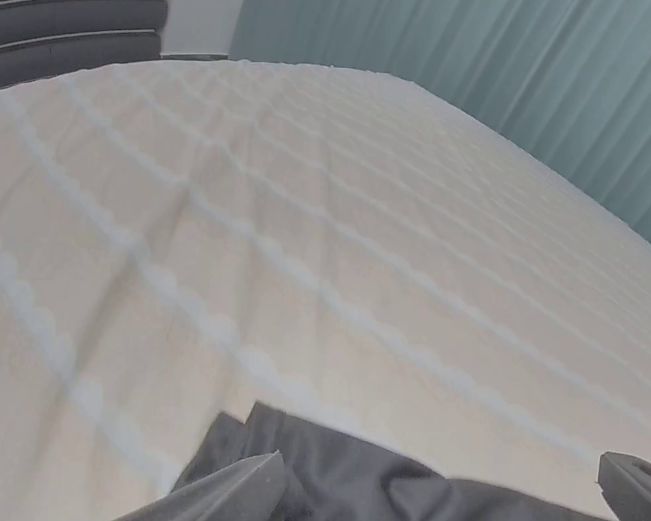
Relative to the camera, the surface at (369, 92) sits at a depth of 31.1 in.
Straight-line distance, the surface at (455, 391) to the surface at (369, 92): 29.9 in.
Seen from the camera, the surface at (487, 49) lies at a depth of 48.6 in.
